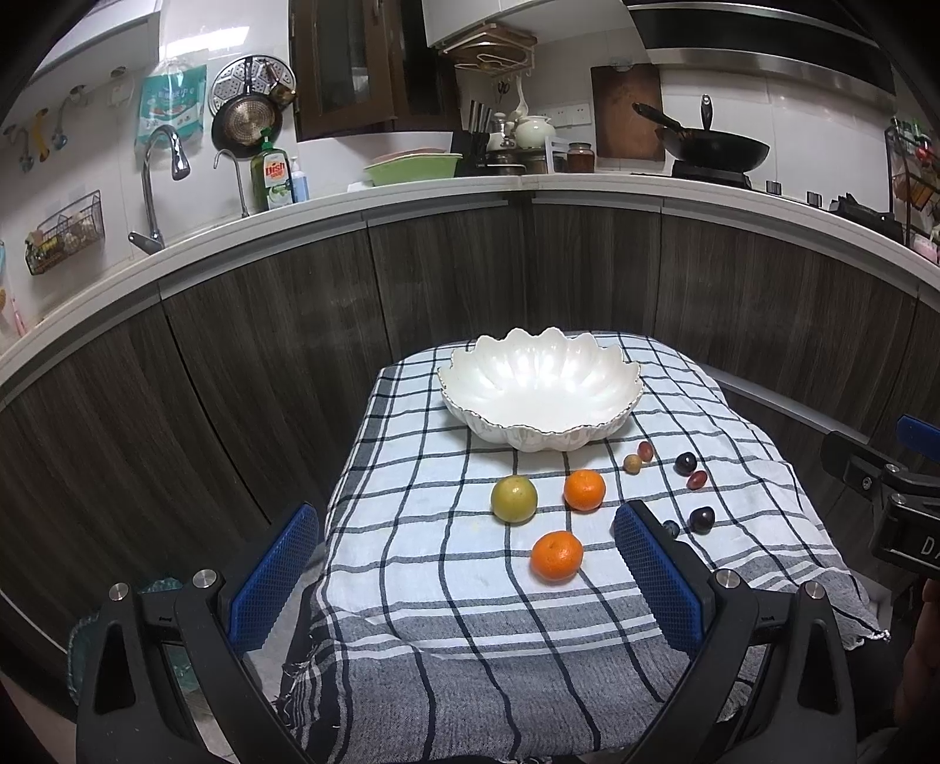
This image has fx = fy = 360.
1. Seen from the camera, in which direction would pushing the yellow-green fruit at (514, 499) sideways never bring it nearer to the wok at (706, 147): left or right?
Left.
2. If a tool sweeps the yellow-green fruit at (514, 499) leftward in the camera image, does the yellow-green fruit at (514, 499) get closer to the wok?
No.
